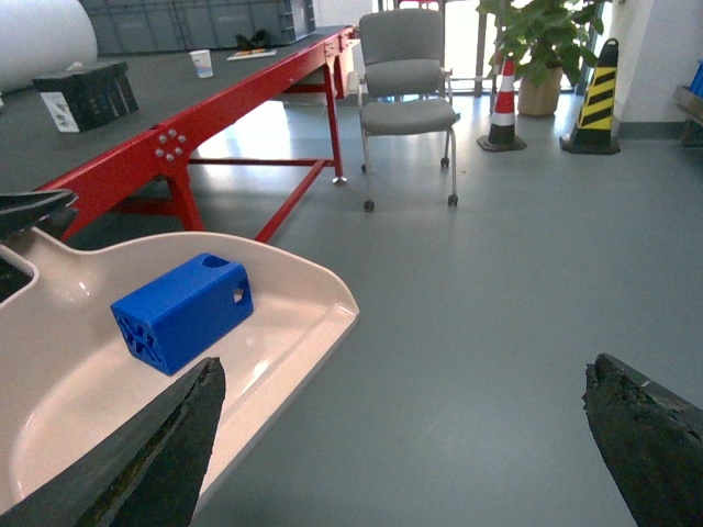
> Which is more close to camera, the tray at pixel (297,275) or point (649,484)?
point (649,484)
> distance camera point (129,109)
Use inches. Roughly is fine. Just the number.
48
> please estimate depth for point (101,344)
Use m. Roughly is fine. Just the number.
0.31
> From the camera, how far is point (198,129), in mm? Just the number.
1235
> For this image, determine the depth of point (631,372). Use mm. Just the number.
90
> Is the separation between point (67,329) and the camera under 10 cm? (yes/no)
no
